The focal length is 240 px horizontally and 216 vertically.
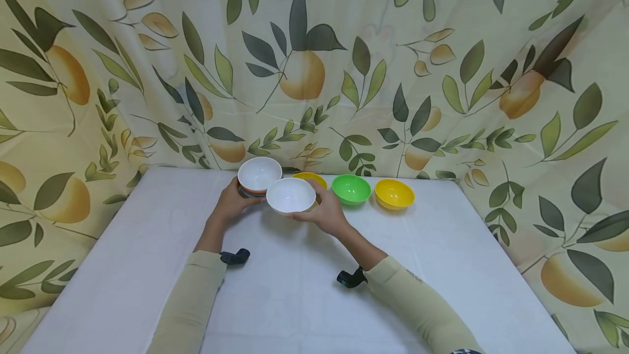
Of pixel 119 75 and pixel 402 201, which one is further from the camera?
pixel 402 201

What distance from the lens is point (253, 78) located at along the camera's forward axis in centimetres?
49.6

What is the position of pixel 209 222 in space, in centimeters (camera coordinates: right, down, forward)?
(-20.4, 10.9, 50.9)

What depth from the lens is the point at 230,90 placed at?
0.514m

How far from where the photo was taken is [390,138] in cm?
66.5

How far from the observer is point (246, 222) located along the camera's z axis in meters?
0.614

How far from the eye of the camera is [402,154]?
72.4 cm

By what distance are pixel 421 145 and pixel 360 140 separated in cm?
18.7

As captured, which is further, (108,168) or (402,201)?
(402,201)

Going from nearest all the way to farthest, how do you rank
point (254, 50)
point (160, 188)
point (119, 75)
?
point (254, 50) < point (119, 75) < point (160, 188)

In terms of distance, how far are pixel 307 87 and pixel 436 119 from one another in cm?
35.6

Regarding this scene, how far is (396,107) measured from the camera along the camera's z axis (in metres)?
0.579

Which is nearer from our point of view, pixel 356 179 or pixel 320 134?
pixel 320 134

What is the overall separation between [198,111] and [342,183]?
1.431 ft

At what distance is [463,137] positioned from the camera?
26.40 inches

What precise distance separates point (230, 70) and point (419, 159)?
587mm

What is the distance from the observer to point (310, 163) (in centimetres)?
71.6

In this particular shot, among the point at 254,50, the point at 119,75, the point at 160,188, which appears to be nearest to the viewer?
the point at 254,50

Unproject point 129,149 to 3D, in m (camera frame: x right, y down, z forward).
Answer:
(-0.481, -0.086, 0.647)

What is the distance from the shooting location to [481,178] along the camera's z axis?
0.677 m

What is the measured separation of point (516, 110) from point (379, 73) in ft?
1.169

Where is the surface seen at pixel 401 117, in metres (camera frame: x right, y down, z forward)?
(0.250, -0.172, 0.607)

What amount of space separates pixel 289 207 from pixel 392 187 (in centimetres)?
32.5
